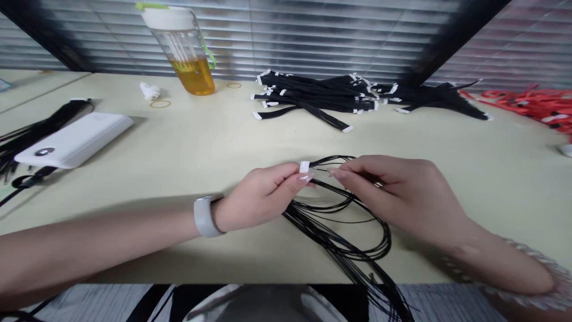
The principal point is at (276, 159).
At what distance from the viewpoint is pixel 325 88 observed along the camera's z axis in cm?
38.1

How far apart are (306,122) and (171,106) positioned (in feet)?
1.080

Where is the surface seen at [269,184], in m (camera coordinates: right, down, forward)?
(-0.007, 0.033, 0.143)

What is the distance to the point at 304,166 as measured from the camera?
0.151 m

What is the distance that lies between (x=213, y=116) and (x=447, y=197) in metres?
0.388

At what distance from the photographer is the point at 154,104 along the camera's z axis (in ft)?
1.173

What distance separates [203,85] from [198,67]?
4.9cm

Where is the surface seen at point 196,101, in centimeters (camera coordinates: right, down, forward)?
(-20.3, -19.6, 37.4)

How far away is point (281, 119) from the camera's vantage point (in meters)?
0.335

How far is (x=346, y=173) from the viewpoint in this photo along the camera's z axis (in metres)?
0.141

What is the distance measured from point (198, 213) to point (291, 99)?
14.38 inches

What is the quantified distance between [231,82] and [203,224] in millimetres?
527

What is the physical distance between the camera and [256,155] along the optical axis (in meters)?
0.268

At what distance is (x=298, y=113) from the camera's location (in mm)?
355

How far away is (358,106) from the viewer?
37.2cm

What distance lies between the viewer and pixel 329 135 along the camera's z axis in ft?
1.010

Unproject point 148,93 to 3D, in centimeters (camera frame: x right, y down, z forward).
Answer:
(-30.8, -21.2, 35.4)
